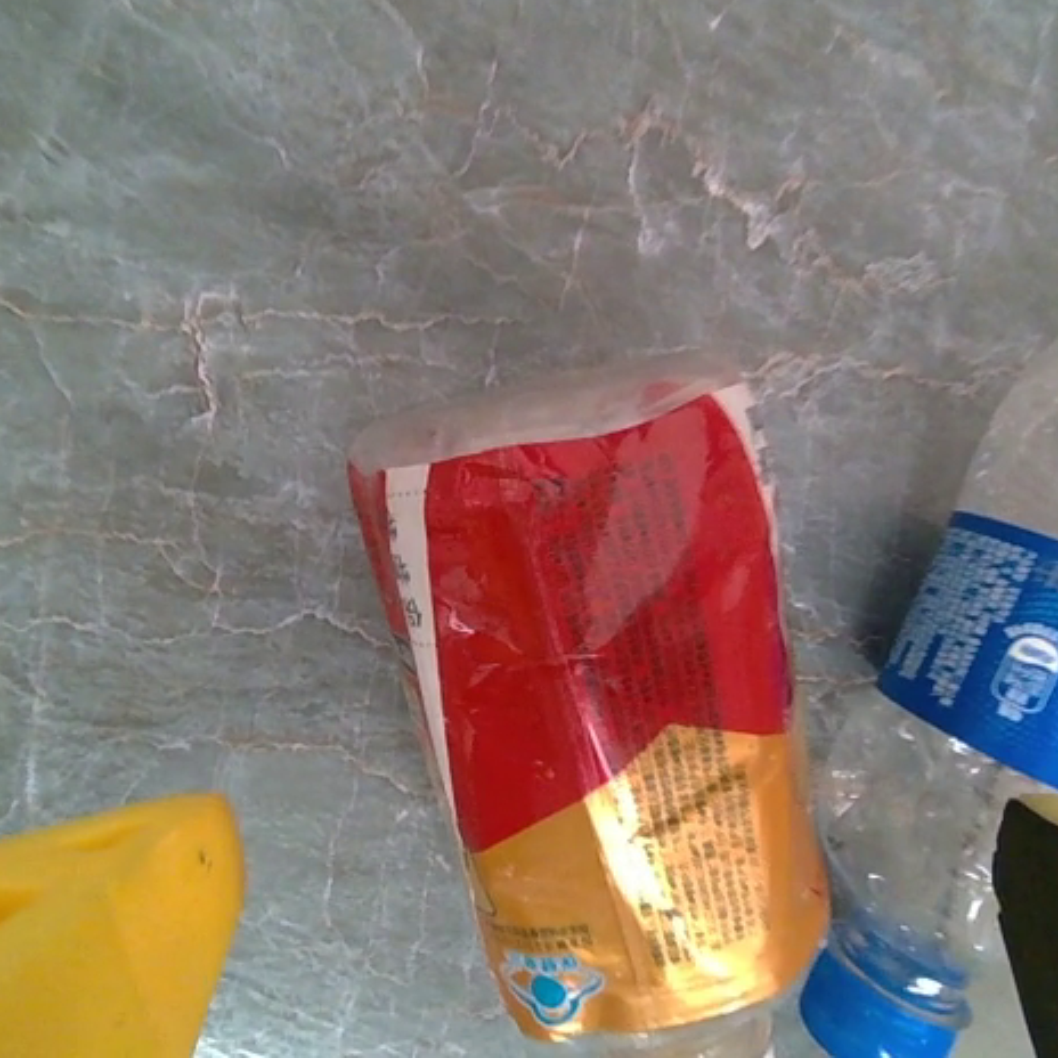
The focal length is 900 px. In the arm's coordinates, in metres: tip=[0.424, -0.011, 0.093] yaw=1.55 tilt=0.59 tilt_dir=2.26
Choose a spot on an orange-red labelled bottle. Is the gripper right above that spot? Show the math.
Orange-red labelled bottle: at (612, 714)
Spot straight below the gripper: (525, 770)
Offset right in the image ~ 0.011 m
Offset up in the image ~ 0.007 m
Image right, in the arm's axes = (cos(yaw), sin(yaw)) = (cos(1.55), sin(1.55)) = (0.021, 1.000)
Image up, in the arm's axes = (-sin(yaw), cos(yaw)) = (-1.000, 0.021)
Move = offset right * image right + offset up * image up = 0.011 * (0.021, 1.000) + 0.007 * (-1.000, 0.021) = (-0.007, 0.011) m
Goal = tip + move = (0.424, -0.011) + (-0.007, 0.011) = (0.417, 0.000) m
Distance to move = sqrt((-0.007)**2 + 0.011**2) = 0.013 m
Lined up (within 0.02 m)? 0.013 < 0.02, so yes
